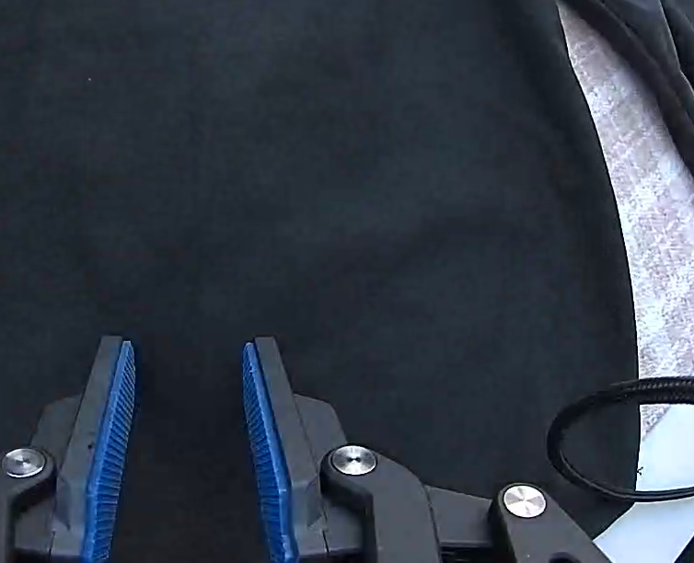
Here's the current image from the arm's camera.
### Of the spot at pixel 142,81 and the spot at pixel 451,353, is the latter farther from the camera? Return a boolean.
True

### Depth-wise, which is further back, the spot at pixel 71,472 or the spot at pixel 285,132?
spot at pixel 285,132

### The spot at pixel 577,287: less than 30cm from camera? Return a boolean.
True

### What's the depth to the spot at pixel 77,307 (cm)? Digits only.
11.8

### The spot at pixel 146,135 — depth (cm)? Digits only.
12.3

